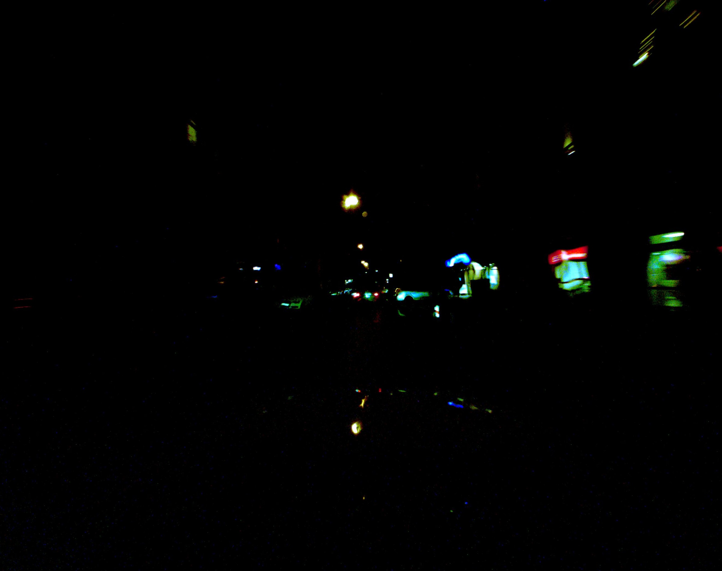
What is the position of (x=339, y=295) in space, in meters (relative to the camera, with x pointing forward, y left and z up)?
(41.18, 4.07, -1.69)

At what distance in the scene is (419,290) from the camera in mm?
21655

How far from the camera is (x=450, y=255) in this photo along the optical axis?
137 feet

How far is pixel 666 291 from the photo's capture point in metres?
10.5

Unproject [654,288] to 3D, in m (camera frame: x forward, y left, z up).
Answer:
(10.20, -10.87, -0.18)

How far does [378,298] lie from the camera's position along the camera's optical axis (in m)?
21.0

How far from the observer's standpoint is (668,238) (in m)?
9.74

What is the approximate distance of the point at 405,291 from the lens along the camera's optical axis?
21718 millimetres

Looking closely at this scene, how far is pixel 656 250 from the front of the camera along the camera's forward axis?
10.1 m

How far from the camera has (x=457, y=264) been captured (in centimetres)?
3265

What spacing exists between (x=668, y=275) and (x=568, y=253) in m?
4.70

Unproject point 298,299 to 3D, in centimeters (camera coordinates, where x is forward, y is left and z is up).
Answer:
(1786, 447, -99)

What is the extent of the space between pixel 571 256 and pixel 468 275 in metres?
12.5

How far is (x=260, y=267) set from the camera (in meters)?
21.3
